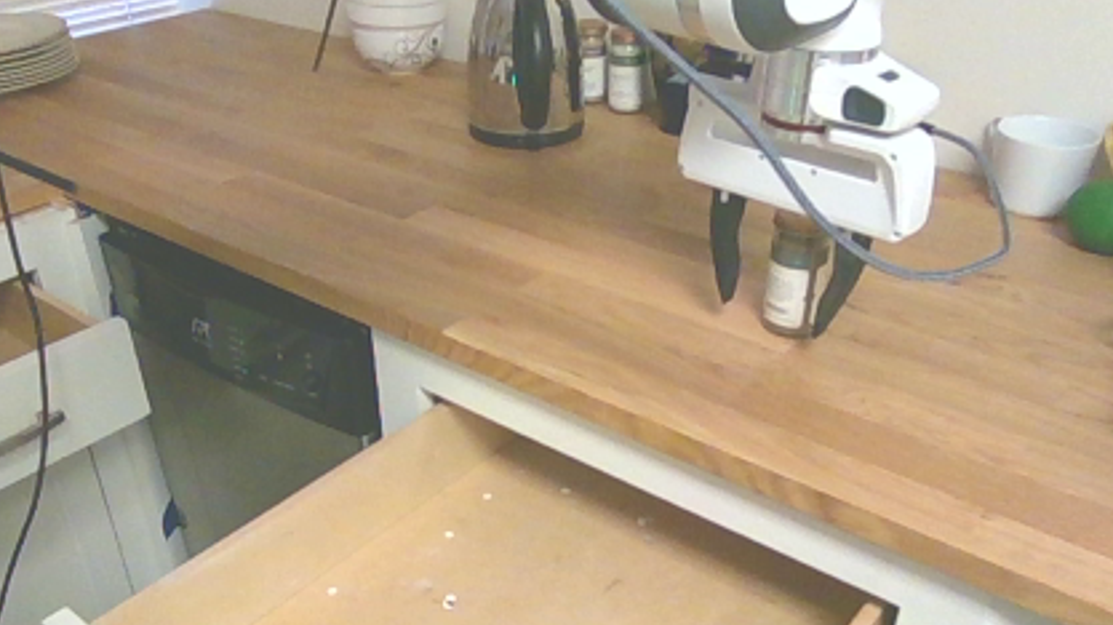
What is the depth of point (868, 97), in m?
0.691
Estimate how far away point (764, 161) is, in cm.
78.2
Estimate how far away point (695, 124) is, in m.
0.814
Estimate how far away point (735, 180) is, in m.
0.806
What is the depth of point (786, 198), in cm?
78.1
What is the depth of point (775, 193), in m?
0.785
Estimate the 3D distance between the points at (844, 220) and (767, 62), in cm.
12.6
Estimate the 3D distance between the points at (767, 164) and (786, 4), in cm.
17.6
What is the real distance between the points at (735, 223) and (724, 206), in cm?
1.6
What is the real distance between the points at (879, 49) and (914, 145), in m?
0.073
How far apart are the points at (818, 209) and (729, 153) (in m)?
0.084
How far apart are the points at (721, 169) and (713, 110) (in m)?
0.045
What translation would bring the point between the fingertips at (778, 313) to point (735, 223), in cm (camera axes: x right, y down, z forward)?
-3.8, -7.1, -1.6
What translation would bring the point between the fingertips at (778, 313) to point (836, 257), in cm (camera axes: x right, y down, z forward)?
2.6, -3.7, -6.9
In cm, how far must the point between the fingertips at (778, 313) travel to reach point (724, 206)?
9.7
